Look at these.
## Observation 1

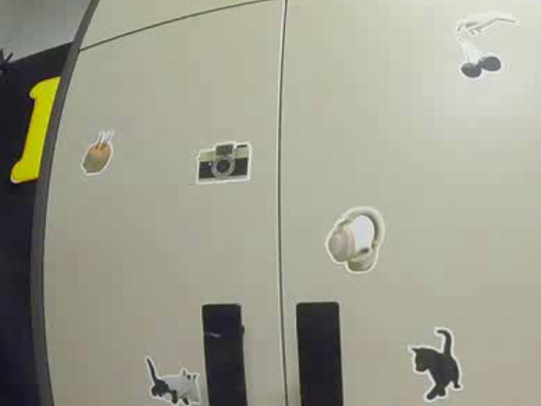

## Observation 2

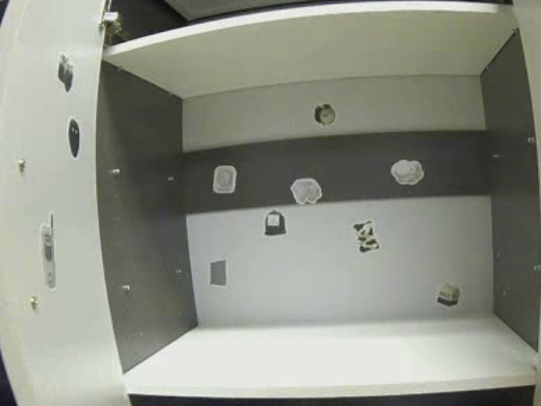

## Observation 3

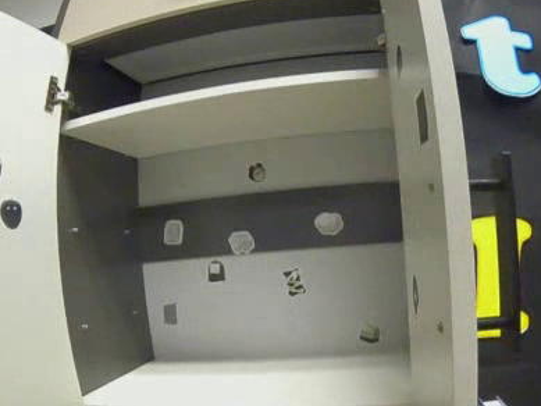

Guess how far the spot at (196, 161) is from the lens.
79.0 centimetres.
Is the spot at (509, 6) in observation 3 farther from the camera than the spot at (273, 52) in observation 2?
Yes.
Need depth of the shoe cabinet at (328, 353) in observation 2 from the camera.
47.9 centimetres.
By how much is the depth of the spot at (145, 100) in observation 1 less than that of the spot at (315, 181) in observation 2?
23.4 centimetres.
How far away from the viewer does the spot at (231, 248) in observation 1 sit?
34.7 centimetres.
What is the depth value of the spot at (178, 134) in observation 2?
69.7 centimetres.
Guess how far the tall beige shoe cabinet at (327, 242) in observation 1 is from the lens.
32.5 centimetres.
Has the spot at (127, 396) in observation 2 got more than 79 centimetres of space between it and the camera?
No.
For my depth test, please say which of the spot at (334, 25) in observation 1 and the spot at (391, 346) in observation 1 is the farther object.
The spot at (334, 25) in observation 1.
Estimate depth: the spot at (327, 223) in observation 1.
32.8 centimetres.
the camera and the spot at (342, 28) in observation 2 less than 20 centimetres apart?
No.
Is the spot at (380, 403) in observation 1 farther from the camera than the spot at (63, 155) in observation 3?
No.
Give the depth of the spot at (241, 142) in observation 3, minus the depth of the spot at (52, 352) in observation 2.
44.4 centimetres.
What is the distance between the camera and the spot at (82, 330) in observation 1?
37.7 centimetres.
